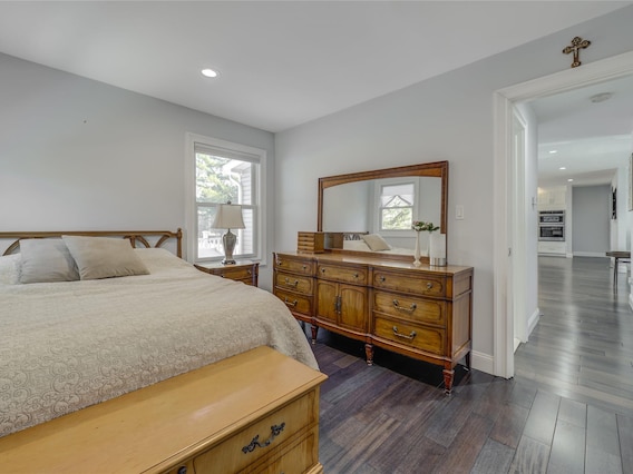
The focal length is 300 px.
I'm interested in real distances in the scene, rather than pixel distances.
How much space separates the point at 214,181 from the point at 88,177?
1.30 meters

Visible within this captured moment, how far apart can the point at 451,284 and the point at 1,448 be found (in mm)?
2210

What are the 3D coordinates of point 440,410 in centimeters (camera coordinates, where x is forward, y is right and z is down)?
(188, 79, 111)

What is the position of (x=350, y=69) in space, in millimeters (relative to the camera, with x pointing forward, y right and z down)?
(2574, 297, -1458)

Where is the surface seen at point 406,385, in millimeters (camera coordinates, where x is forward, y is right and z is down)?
(2177, 664, 1098)

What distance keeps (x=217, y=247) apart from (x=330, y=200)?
157 centimetres

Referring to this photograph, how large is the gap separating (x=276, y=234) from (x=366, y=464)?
3.20 metres

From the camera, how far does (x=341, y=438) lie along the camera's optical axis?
5.37 feet

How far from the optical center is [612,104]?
3.09 m

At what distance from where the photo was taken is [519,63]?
218cm

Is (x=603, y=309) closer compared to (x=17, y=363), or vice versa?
(x=17, y=363)

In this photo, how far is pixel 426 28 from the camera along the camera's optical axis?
204 cm

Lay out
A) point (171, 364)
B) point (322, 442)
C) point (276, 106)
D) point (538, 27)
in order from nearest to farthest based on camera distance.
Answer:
1. point (171, 364)
2. point (322, 442)
3. point (538, 27)
4. point (276, 106)

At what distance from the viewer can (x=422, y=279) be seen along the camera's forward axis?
2193mm

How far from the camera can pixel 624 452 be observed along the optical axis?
4.91 ft

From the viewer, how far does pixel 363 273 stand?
101 inches

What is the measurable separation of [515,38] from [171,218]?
3.51 m

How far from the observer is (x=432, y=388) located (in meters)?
2.12

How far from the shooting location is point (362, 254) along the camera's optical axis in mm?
3192

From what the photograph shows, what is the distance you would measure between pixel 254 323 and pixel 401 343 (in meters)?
1.32

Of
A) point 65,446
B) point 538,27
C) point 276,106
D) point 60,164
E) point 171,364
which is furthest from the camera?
point 276,106

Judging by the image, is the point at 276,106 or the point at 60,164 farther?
the point at 276,106

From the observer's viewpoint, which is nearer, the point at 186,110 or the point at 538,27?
the point at 538,27
